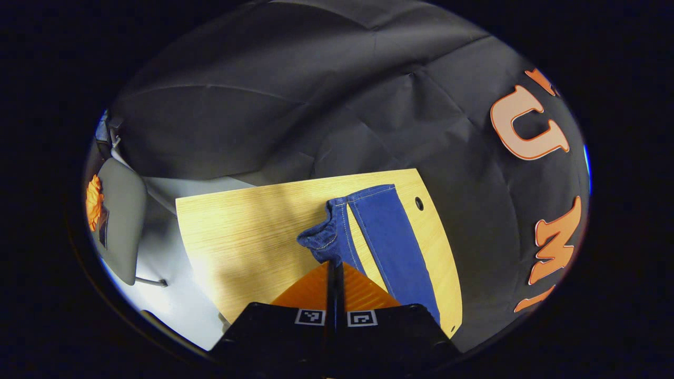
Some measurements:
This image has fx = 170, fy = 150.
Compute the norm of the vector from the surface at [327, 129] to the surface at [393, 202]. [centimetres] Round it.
49 centimetres
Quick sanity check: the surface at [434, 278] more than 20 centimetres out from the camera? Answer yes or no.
Yes
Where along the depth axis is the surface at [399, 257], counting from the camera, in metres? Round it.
0.36 metres
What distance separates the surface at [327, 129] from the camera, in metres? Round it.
0.72 metres
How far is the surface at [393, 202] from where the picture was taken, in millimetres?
439 millimetres
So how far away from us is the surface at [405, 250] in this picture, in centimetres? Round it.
38 centimetres
